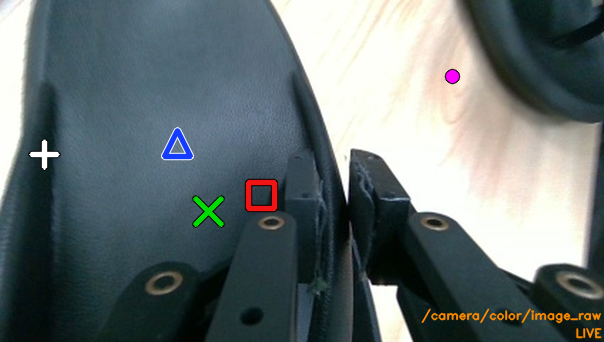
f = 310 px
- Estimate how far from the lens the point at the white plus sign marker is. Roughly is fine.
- 9 cm
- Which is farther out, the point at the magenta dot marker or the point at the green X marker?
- the point at the magenta dot marker
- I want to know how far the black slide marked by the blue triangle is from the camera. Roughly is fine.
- 11 cm
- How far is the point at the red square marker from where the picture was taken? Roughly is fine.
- 11 cm
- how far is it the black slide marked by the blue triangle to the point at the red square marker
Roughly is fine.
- 3 cm
